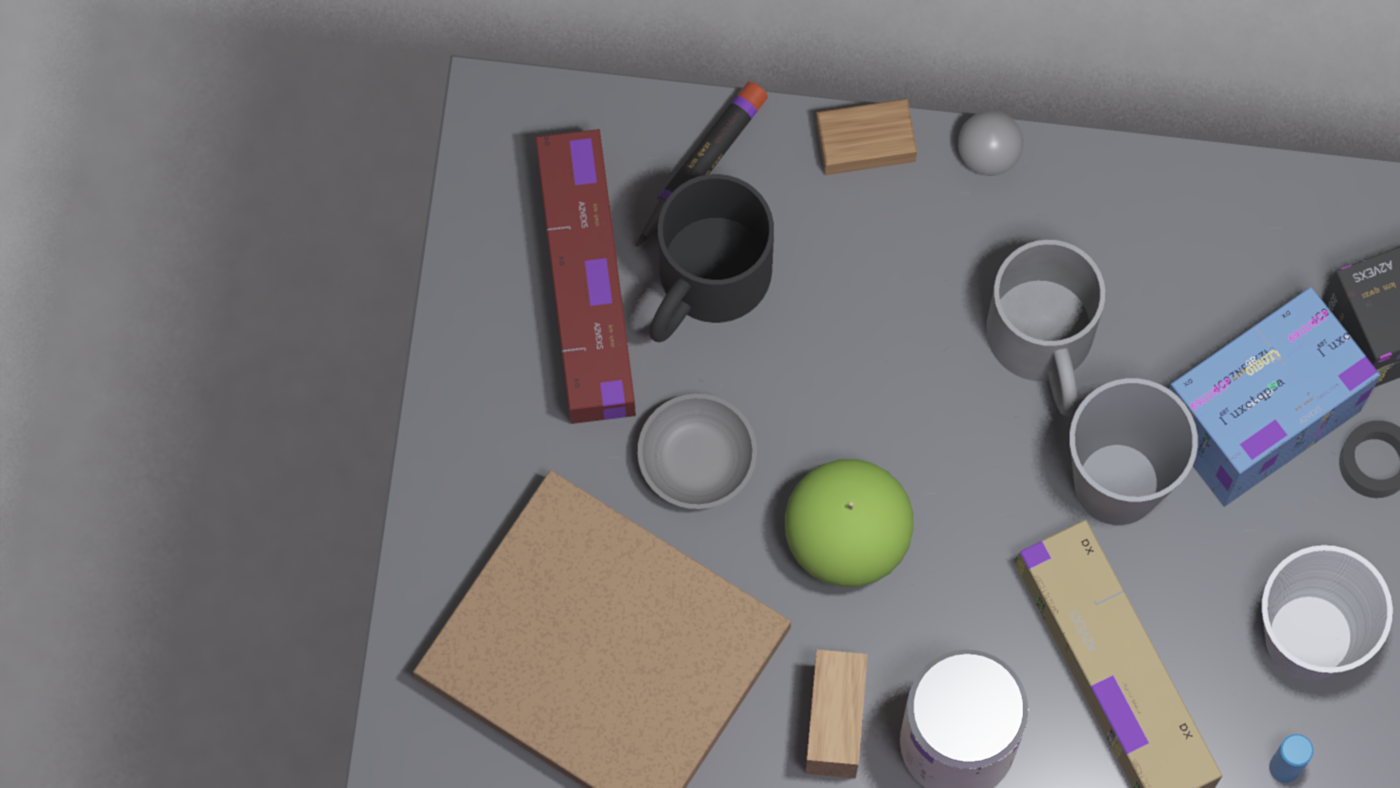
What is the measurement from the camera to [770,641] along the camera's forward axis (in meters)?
2.655

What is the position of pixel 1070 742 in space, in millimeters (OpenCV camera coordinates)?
(235, 221, 2661)

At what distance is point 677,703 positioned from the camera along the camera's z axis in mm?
2644

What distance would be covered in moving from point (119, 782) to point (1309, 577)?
3.646 feet

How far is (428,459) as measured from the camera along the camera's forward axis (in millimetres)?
2713

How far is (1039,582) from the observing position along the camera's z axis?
2.648 metres

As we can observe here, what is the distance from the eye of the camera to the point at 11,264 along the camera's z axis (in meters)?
3.461

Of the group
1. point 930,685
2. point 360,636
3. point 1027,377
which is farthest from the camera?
point 360,636

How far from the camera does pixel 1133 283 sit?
274.4cm

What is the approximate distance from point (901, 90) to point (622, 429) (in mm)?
858

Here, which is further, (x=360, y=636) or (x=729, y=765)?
(x=360, y=636)

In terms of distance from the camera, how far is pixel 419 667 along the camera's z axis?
265.1 cm

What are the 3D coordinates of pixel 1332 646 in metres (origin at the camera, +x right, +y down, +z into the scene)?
(0.404, 0.161, 2.673)

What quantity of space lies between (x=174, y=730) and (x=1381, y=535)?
1096mm

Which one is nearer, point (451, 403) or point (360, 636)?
point (451, 403)

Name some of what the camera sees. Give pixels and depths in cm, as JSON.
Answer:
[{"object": "mug", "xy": [1046, 315], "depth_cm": 273.4}, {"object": "cup", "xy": [1325, 612], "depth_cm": 267.9}]

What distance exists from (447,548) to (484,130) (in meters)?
0.286

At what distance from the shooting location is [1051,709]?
2667mm
